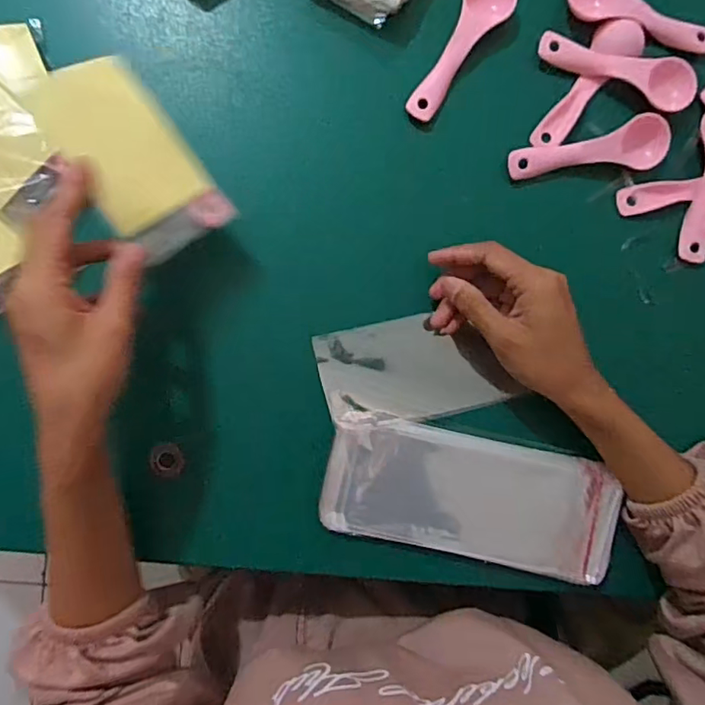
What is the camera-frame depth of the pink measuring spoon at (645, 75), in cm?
38.7
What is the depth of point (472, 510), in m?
0.358
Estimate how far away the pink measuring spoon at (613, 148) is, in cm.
38.4
